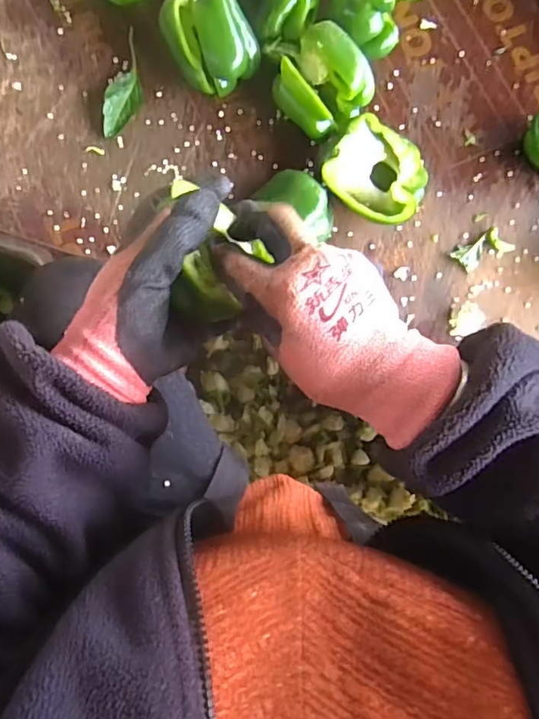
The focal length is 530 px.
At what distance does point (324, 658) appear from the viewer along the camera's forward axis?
235 mm

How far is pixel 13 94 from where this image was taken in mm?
489

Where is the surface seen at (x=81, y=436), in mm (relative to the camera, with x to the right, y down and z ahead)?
(-102, 42, 275)

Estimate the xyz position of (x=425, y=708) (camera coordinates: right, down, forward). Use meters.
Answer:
(0.062, 0.141, 0.216)

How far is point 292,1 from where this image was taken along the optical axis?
49.1cm

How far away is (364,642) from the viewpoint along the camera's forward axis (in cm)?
23.9

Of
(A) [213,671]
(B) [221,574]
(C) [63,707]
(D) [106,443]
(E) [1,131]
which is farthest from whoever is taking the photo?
(E) [1,131]

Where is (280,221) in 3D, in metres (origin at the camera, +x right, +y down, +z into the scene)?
(0.004, -0.077, 0.302)

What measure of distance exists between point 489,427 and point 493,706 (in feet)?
0.388

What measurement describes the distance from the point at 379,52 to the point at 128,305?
38.0cm

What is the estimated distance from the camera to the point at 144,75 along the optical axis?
0.512 m

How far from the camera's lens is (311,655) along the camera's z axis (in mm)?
235

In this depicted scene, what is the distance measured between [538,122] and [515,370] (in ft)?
1.167

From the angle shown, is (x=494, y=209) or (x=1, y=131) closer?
(x=1, y=131)

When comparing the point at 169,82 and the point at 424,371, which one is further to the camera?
the point at 169,82

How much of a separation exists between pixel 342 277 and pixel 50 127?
1.187ft

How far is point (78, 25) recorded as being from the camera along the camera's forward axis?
20.10 inches

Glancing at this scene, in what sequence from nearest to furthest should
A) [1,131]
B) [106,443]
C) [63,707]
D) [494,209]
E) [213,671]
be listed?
[63,707] → [213,671] → [106,443] → [1,131] → [494,209]

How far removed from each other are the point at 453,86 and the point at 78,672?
59.5cm

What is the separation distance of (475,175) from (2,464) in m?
0.502

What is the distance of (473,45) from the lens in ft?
1.876

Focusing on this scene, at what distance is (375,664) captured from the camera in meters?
0.233

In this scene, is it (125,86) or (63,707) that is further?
(125,86)
